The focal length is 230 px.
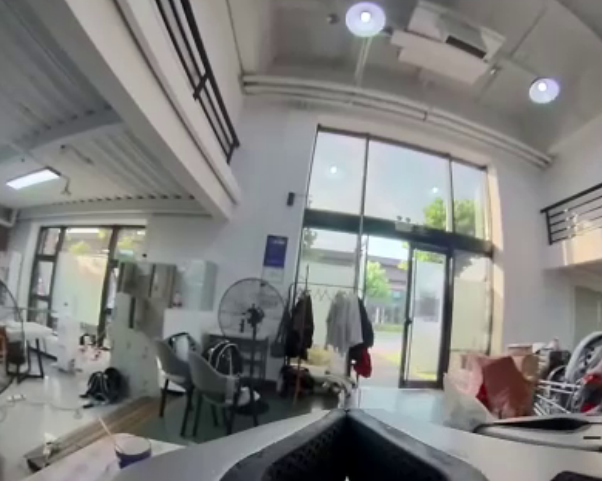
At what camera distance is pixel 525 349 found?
186.6cm

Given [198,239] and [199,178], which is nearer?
[199,178]

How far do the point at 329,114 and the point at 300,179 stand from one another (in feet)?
4.738

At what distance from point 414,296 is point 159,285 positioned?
367.6 centimetres

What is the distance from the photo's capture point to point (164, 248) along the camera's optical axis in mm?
3442

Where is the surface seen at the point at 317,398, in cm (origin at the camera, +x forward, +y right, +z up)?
(247.9, 15.1, -196.1)

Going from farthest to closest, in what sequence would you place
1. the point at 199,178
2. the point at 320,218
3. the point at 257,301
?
the point at 320,218
the point at 257,301
the point at 199,178

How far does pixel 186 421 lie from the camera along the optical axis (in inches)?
59.80

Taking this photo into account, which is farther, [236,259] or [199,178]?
[236,259]

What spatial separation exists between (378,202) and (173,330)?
357.5 cm

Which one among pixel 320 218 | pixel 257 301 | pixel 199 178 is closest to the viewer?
pixel 199 178

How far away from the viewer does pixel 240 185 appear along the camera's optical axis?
12.085ft

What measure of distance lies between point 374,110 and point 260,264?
10.830 ft

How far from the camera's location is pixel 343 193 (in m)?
3.887

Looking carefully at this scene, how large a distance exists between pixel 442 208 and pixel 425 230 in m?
0.629

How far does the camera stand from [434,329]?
3.201m

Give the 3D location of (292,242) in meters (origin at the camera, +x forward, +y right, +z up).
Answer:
(3.379, -0.121, -0.030)

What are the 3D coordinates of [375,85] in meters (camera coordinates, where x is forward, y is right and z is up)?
(4.055, 1.273, 2.978)

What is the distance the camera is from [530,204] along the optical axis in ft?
11.450

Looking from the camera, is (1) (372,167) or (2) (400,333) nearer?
(2) (400,333)

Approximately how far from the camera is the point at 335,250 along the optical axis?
11.847 feet

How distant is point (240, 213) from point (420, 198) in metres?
3.022

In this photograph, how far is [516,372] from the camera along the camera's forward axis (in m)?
1.471
